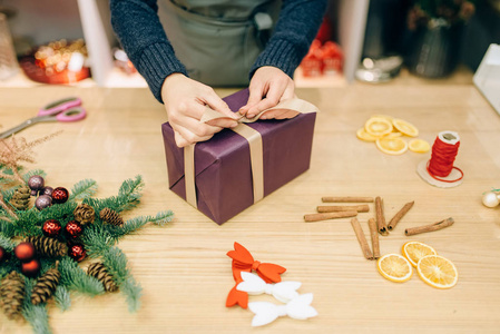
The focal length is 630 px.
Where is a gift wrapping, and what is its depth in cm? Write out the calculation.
Pixel: (236, 163)
Endpoints: (169, 187), (312, 136)
Span in pixels = √((312 − 169)² + (187 − 136)²) = 152 px
Physical span ≈ 21.2 cm
Depth = focal length × physical span / span in pixels = 630 × 21.2 / 152 = 87.9 cm
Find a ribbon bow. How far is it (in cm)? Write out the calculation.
Pixel: (286, 310)
Endpoints: (250, 310), (313, 307)
Span in pixels = √((313 − 250)² + (310 − 307)²) = 63 px
Physical span ≈ 7.7 cm
Depth = focal length × physical span / span in pixels = 630 × 7.7 / 63 = 77.0 cm
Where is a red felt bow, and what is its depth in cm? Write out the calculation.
Pixel: (253, 265)
Endpoints: (227, 254), (281, 277)
Span in pixels = √((281 − 227)² + (277 − 254)²) = 59 px
Physical span ≈ 7.5 cm
Depth = focal length × physical span / span in pixels = 630 × 7.5 / 59 = 80.1 cm
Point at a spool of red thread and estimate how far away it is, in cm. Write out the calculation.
Pixel: (442, 161)
Endpoints: (437, 186), (449, 131)
Span in pixels = √((449 − 437)² + (186 − 131)²) = 56 px
Physical span ≈ 8.4 cm
Depth = focal length × physical span / span in pixels = 630 × 8.4 / 56 = 94.5 cm
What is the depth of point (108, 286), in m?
0.79
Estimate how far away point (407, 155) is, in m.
1.03
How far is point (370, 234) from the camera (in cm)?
87.5
